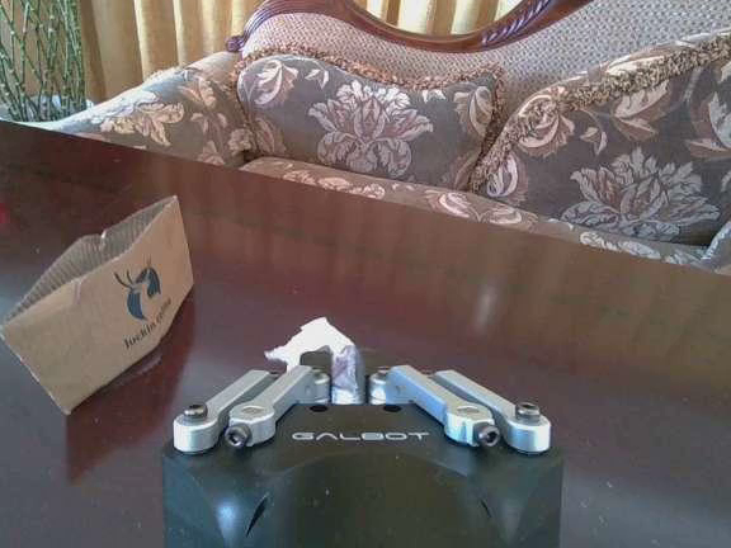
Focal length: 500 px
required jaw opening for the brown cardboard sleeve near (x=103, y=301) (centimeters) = 6
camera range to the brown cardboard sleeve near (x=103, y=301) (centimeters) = 22
